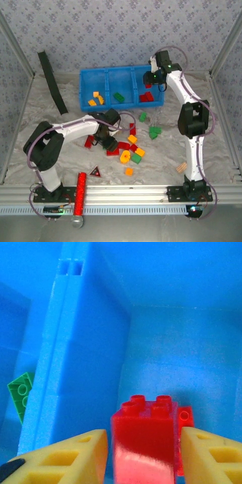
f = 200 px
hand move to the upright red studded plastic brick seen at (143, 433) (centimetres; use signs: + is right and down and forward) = [0.0, -0.3, 0.0]
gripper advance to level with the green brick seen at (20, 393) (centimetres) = 12.6
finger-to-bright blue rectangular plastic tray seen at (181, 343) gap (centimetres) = 14.8
